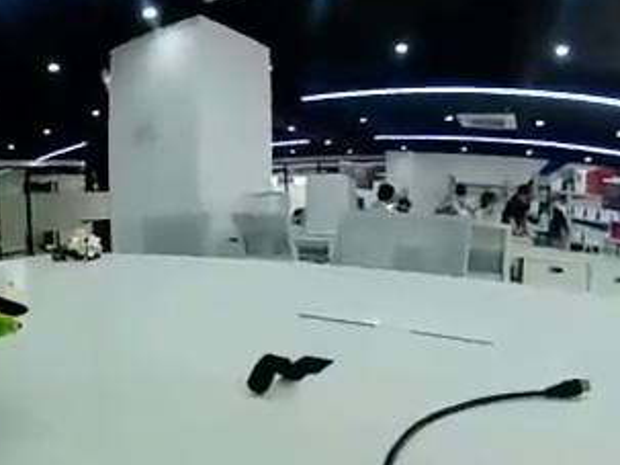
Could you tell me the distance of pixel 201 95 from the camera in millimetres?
2978

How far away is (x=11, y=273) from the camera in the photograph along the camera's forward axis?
665mm

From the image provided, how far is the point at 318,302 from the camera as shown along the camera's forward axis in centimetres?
73.3

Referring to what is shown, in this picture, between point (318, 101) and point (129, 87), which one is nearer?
point (129, 87)

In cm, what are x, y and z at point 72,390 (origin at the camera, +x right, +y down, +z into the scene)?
(-21.4, 13.9, 32.7)

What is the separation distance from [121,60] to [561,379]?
3747 mm

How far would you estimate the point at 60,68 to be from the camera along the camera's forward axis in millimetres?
3679

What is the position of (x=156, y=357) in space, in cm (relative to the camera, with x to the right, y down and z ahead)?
(-16.5, 13.4, 42.9)

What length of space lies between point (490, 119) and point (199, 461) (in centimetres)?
642.2

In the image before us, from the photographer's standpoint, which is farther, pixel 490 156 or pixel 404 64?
pixel 490 156

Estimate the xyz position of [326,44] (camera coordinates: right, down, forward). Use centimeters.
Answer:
(23.3, -196.8, 417.8)

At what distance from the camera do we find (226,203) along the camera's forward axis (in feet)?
10.596

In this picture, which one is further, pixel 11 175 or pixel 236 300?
pixel 11 175

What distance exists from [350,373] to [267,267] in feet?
2.534

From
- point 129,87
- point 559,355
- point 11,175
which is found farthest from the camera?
point 11,175

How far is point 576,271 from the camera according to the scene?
2072 mm

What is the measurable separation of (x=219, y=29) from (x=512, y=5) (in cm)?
249.3

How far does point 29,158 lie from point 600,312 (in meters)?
6.774

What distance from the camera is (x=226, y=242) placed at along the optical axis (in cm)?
316.8

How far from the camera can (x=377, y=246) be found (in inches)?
52.20

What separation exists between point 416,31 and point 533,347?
4.040 meters

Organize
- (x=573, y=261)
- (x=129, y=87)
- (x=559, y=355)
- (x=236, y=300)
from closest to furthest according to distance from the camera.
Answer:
(x=559, y=355)
(x=236, y=300)
(x=573, y=261)
(x=129, y=87)

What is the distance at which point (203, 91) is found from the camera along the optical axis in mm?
2995
